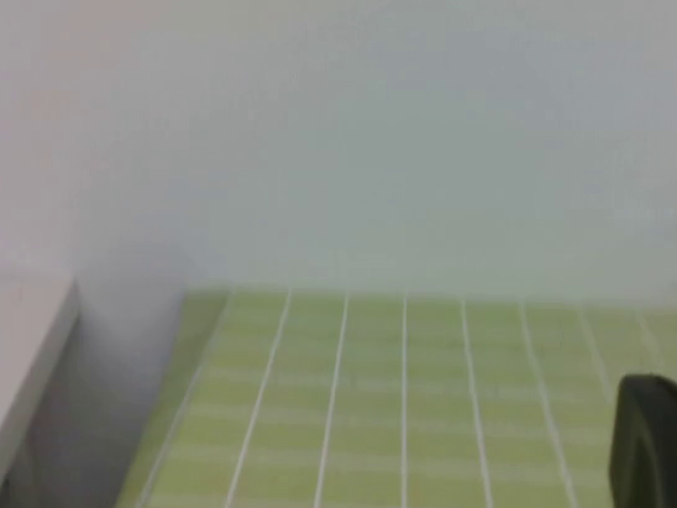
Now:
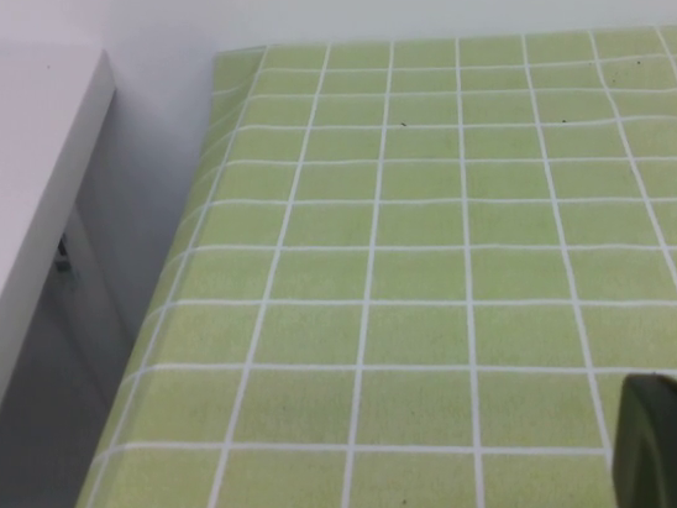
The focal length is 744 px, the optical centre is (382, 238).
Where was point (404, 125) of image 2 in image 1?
[353, 385]
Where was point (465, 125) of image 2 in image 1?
[408, 390]
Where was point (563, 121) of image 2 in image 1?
[496, 394]
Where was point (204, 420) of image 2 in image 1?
out of view
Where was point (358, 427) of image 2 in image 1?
out of view
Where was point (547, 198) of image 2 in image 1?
[479, 477]
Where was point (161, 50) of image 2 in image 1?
[132, 284]
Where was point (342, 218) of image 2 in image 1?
[290, 485]
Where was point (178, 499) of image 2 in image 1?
out of view
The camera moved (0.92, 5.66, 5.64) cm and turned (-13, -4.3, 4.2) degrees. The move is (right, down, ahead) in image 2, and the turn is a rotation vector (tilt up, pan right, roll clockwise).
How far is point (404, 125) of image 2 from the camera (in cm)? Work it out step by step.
Match in image 1: (353, 385)
Lens distortion: small
Corrected for the turn = (353, 385) rotated by (13, 4.3, -4.2) degrees = (414, 214)
Parallax in y = 214 - 125 = 89 px
Pixels from centre = 214 - 238 = -24 px
Depth = (focal length · move down - pixels from centre · move ahead) / parallax = (744 · 5.66 - (-24) · 5.64) / 89 = (4211.04 - (-135.36)) / 89 = 4346.4 / 89 = 48.8 cm
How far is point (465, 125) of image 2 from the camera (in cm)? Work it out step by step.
Match in image 1: (408, 390)
Lens distortion: small
Corrected for the turn = (408, 390) rotated by (13, 4.3, -4.2) degrees = (468, 215)
Parallax in y = 215 - 125 = 90 px
Pixels from centre = 215 - 238 = -23 px
Depth = (focal length · move down - pixels from centre · move ahead) / parallax = (744 · 5.66 - (-23) · 5.64) / 90 = (4211.04 - (-129.72)) / 90 = 4340.76 / 90 = 48.2 cm
